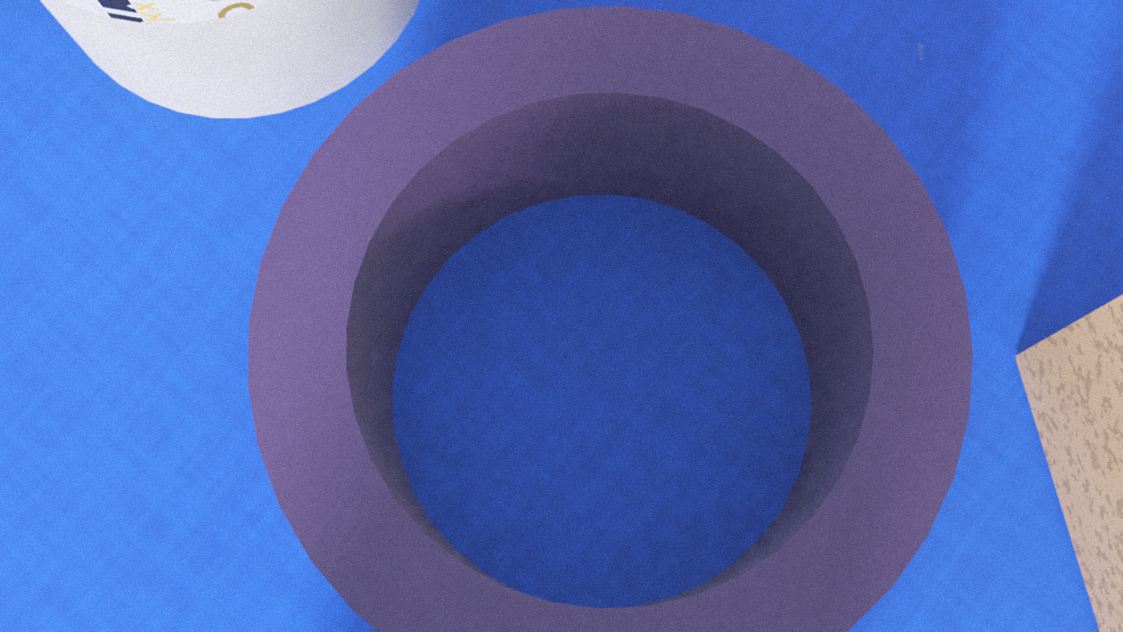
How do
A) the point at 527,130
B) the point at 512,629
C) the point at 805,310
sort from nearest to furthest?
the point at 512,629 < the point at 527,130 < the point at 805,310

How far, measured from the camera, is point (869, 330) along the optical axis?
0.183 m

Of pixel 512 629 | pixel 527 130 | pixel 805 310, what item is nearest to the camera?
pixel 512 629

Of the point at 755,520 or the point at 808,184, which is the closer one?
the point at 808,184

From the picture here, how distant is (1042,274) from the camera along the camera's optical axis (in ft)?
0.763

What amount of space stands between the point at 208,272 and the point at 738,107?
0.345 feet

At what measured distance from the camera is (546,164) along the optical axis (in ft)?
0.712

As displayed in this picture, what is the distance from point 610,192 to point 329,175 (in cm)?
6.5

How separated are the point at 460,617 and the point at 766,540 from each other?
58mm

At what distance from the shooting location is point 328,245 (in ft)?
0.607

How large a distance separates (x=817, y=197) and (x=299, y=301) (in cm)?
7.8

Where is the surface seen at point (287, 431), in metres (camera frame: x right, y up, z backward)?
(-0.039, -0.016, -0.179)

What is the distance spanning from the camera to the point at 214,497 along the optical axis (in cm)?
22.4

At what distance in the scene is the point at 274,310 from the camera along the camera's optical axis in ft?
0.599

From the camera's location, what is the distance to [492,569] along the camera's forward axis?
0.221m

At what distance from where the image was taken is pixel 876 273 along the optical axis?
0.183 meters

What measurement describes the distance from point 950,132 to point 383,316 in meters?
0.113

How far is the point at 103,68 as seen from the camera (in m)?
0.240

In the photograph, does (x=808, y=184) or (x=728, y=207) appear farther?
(x=728, y=207)

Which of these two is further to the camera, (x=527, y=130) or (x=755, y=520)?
(x=755, y=520)

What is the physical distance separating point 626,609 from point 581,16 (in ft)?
0.291

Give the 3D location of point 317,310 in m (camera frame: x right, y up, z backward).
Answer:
(-0.035, 0.001, -0.183)

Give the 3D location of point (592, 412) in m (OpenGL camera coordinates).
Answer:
(0.006, -0.017, -0.227)
